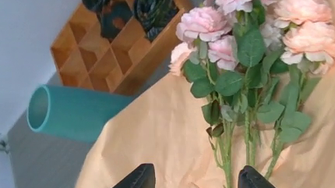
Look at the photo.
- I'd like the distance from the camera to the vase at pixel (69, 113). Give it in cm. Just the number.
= 48.0
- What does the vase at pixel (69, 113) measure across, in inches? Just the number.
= 3.0
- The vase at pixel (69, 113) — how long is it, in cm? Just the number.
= 12.1
